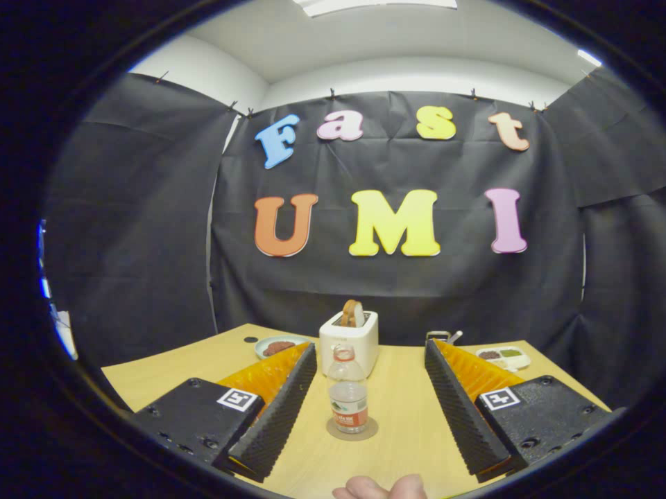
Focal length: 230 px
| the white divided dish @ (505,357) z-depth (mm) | 418 |
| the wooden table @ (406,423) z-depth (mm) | 278 |
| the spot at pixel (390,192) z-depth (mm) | 857 |
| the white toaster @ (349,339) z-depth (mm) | 450 |
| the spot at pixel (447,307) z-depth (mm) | 703 |
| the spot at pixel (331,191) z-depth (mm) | 952 |
